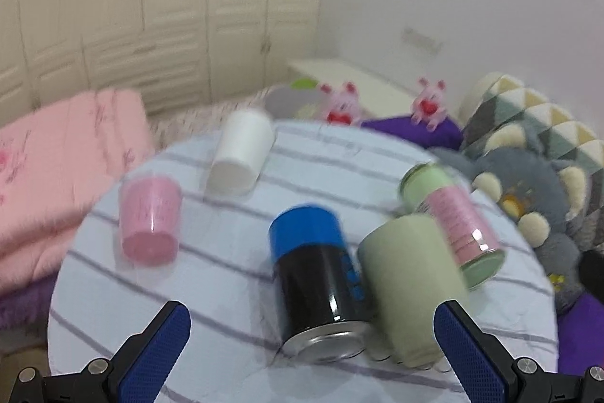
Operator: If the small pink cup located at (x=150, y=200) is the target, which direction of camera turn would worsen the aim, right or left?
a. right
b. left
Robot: a
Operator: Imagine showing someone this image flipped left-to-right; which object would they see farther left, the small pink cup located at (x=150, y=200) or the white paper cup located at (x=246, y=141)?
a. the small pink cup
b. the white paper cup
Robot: b
